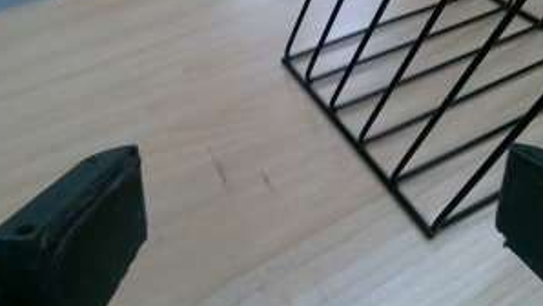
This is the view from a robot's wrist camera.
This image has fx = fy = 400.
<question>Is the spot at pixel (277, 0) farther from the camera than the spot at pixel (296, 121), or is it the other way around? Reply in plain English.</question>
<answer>The spot at pixel (277, 0) is farther.</answer>
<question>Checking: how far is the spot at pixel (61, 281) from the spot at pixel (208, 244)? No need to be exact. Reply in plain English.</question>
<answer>Roughly 0.14 metres.</answer>
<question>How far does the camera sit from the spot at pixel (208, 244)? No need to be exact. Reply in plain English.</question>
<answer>Maybe 0.20 metres.</answer>
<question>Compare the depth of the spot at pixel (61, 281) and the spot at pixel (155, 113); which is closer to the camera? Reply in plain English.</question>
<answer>Looks like the spot at pixel (61, 281).</answer>
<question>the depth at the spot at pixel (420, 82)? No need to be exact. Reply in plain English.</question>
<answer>The spot at pixel (420, 82) sits about 0.26 metres away.</answer>
